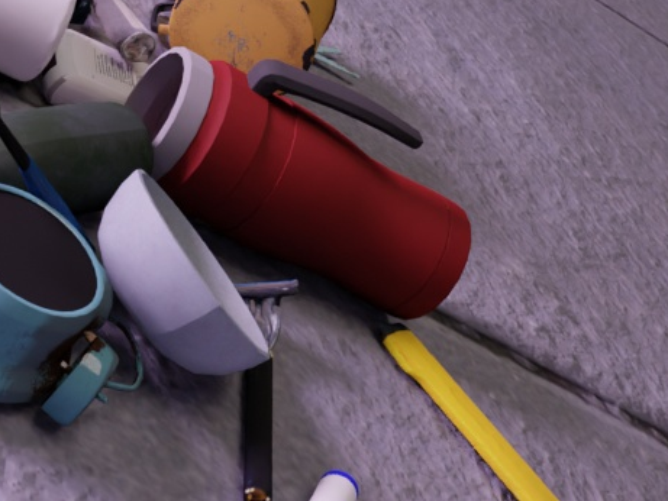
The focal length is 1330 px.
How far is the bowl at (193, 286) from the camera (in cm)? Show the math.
Opposite edges: (119, 185), (253, 368)
True span across the view ≈ 10.5 cm
Apparent span = √((253 − 119)² + (368 − 185)²) = 227 px
Depth = focal length × true span ÷ apparent span = 1330 × 10.5 ÷ 227 = 61.5 cm
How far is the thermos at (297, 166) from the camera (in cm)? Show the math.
Opposite edges: (133, 87), (466, 266)
True span across the view ≈ 20.9 cm
Apparent span = √((466 − 133)² + (266 − 87)²) = 378 px
Depth = focal length × true span ÷ apparent span = 1330 × 20.9 ÷ 378 = 73.5 cm
